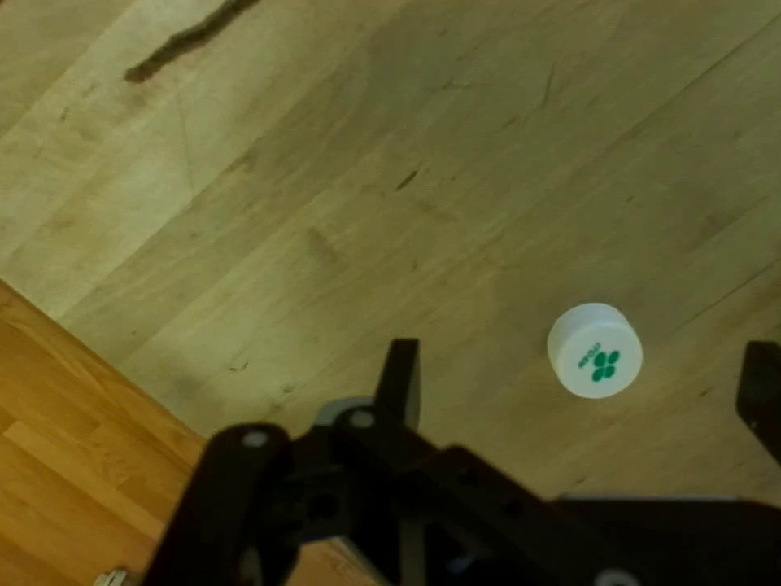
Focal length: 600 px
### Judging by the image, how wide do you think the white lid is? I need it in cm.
2.9 centimeters

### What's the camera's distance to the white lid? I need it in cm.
19.8 centimeters

